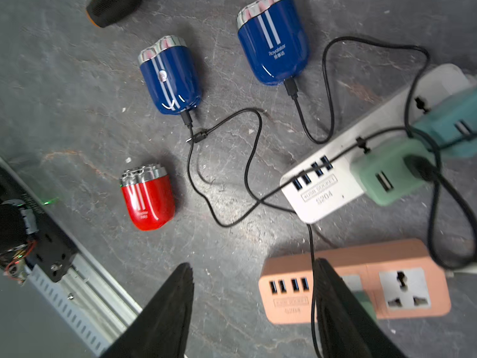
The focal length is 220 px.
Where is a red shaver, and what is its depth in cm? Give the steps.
Location: (147, 199)
Opposite edges: (140, 167), (157, 228)
Apparent size = √((157 - 140)² + (228 - 167)²) = 63 px
Real size ≈ 6.8 cm
Distance = focal length × real size / apparent size = 220 × 6.8 / 63 = 23.7 cm
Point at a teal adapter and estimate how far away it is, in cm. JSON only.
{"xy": [462, 122], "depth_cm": 12.3}
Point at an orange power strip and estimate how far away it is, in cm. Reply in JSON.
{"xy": [358, 279], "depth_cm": 19.3}
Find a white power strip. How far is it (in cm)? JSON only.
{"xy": [321, 189], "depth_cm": 19.2}
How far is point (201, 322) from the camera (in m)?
0.279
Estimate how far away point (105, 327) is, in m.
0.323
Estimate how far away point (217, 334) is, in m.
0.274
